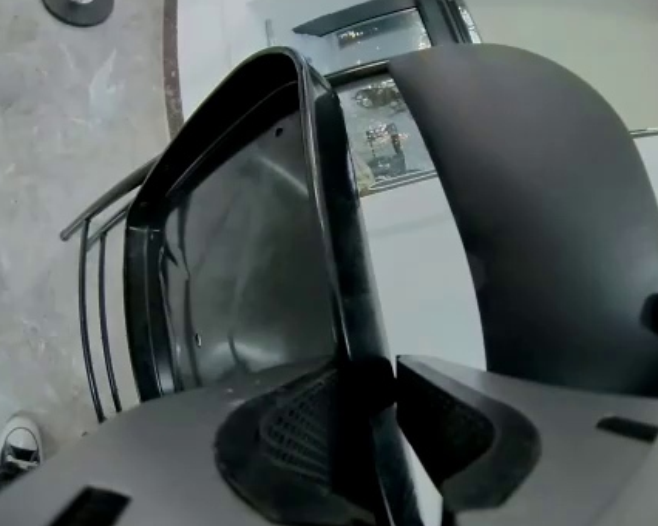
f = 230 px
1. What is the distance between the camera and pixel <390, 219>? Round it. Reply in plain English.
The estimated depth of pixel <390, 219> from the camera is 24 inches.
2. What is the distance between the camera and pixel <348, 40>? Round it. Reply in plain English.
The estimated depth of pixel <348, 40> from the camera is 31 inches.
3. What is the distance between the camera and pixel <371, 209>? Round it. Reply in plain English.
The estimated depth of pixel <371, 209> from the camera is 25 inches.
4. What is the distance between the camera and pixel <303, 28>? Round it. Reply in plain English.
The estimated depth of pixel <303, 28> from the camera is 28 inches.
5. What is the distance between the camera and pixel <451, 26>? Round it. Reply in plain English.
The estimated depth of pixel <451, 26> from the camera is 22 inches.
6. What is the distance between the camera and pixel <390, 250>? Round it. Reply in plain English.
The estimated depth of pixel <390, 250> from the camera is 26 inches.
